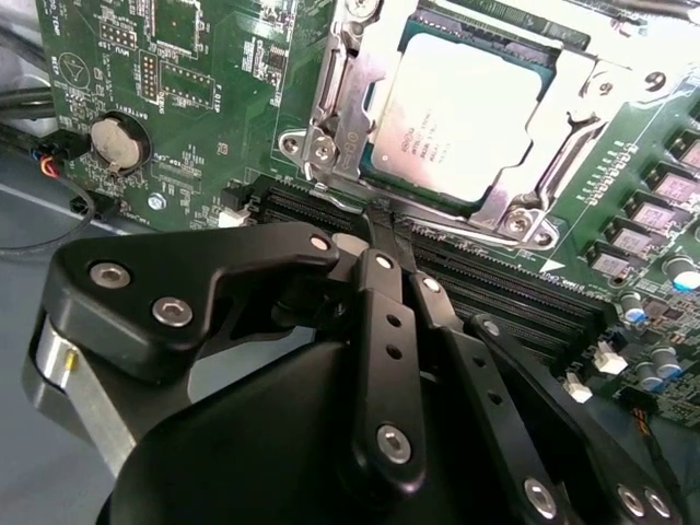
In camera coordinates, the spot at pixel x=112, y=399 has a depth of 2.5 inches.
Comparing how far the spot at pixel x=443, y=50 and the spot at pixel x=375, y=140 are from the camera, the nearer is the spot at pixel x=443, y=50.
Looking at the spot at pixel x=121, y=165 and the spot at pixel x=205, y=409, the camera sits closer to the spot at pixel x=205, y=409.
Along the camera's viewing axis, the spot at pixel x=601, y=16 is 4.3 inches out.
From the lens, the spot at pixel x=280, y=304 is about 4.2 inches away.
